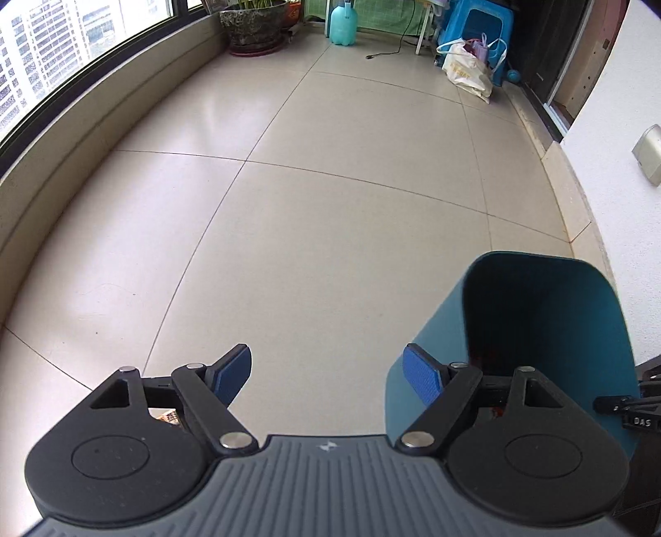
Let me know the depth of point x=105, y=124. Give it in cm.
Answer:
63.6
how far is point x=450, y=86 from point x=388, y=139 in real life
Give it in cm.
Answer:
58.2
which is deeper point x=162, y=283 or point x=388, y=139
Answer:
point x=388, y=139
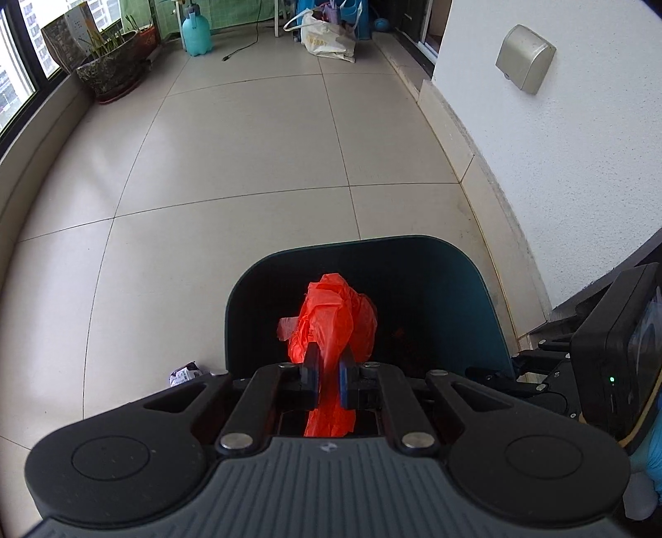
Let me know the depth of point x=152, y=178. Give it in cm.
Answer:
67.5
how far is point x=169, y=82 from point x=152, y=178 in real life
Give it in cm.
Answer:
61.5
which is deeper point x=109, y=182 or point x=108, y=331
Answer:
point x=109, y=182
